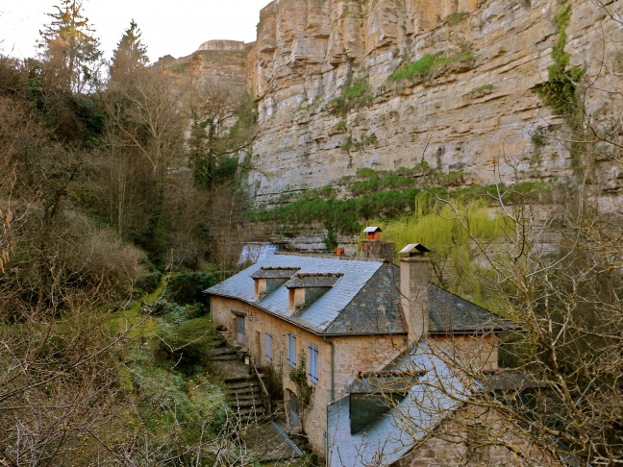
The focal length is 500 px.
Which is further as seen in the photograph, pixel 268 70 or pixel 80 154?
pixel 268 70

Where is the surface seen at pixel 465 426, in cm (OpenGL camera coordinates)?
(149, -186, -476)

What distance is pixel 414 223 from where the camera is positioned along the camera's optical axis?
17.9 metres

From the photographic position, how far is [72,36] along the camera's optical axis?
2669cm

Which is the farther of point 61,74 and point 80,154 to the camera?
point 61,74

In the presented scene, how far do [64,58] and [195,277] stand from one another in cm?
1190

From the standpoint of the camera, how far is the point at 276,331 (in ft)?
49.8

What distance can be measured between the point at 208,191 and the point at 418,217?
16430mm

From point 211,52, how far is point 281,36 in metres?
15.5

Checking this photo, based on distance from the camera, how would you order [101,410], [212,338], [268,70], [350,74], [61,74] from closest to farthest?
[101,410]
[212,338]
[61,74]
[350,74]
[268,70]

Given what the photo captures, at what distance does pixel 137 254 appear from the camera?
17399 mm

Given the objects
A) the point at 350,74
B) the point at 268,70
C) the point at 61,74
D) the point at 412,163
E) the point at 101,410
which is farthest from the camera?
the point at 268,70

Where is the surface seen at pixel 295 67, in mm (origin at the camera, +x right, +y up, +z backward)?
(-1154, 12205, -36741)

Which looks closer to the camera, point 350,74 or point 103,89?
point 103,89

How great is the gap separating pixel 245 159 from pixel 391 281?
30.1m

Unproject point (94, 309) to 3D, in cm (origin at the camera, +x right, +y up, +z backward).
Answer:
(-431, -152, -1007)

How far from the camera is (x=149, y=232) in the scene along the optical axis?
23213mm

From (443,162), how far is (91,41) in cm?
2128

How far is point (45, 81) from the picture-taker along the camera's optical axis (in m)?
20.8

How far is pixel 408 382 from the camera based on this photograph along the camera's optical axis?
5.18 meters

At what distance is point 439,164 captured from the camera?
2459cm

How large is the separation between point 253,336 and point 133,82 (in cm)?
1640

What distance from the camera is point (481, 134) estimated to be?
75.9 feet
